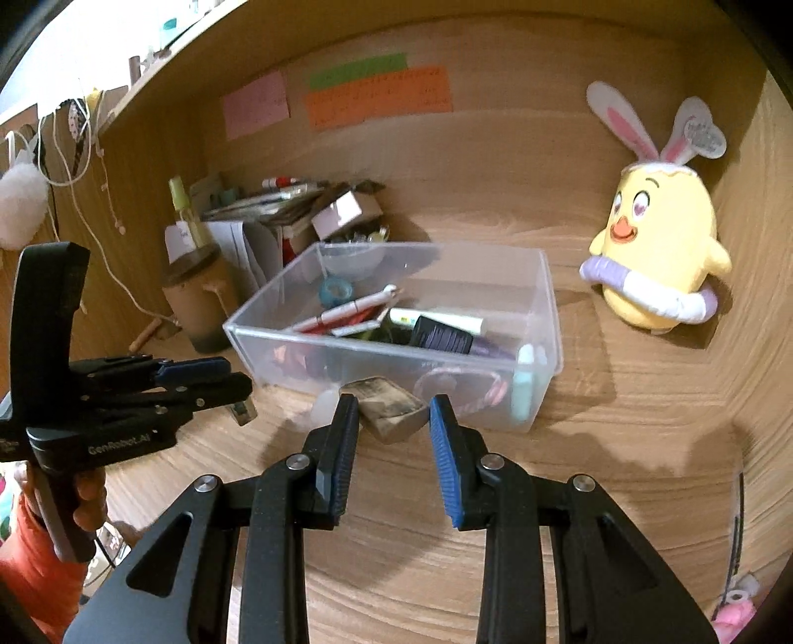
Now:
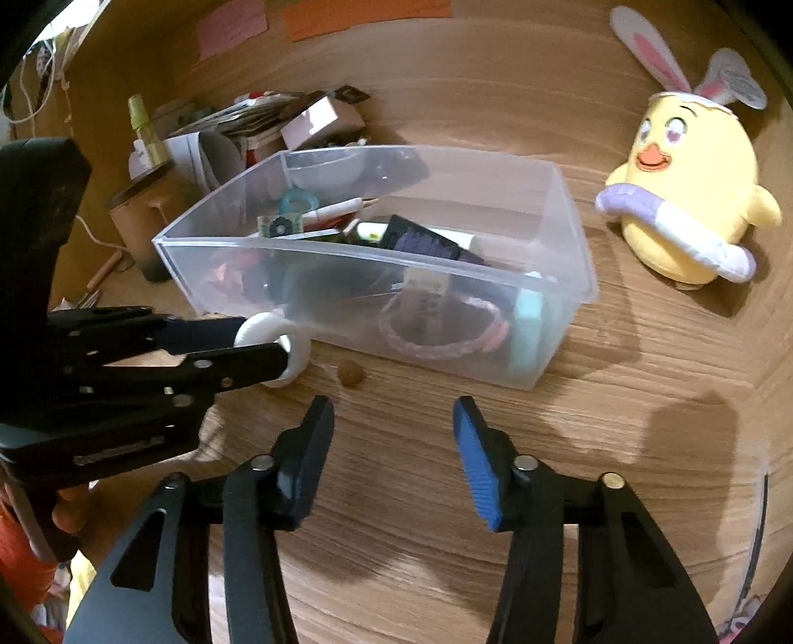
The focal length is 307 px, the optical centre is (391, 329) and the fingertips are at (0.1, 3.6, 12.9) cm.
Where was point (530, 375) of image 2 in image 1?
[526, 422]
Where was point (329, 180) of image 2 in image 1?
[357, 266]
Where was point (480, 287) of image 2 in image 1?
[486, 365]
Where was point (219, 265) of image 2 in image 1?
[278, 347]
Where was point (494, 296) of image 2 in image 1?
[496, 370]
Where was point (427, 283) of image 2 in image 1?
[448, 365]
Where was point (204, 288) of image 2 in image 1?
[266, 365]
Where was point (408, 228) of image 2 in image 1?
[434, 327]
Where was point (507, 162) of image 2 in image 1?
[503, 252]
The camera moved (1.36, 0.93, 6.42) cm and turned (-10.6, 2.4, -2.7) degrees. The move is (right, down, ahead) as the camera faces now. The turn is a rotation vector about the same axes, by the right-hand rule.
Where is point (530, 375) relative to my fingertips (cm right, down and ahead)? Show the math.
In image 1: (526, 422)
Lens distortion: too large to triangulate
Depth ~ 13.9 cm
Right of the camera ~ 6.9 cm
Down from the camera ~ 2.3 cm
Offset = (right, down, depth) - fingertips = (6.9, 2.3, 13.9) - (0.1, 3.6, 12.9) = (6.8, -1.3, 1.0) cm
Between the fingers? no
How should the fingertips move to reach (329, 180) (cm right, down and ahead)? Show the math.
In image 1: (357, 266)
Lens distortion: too large to triangulate
Depth ~ 26.7 cm
Right of the camera ~ -6.0 cm
Down from the camera ~ -14.4 cm
Offset = (right, down, depth) - fingertips = (-6.0, -14.4, 26.7) - (0.1, 3.6, 12.9) = (-6.1, -18.0, 13.8) cm
Between the fingers? no
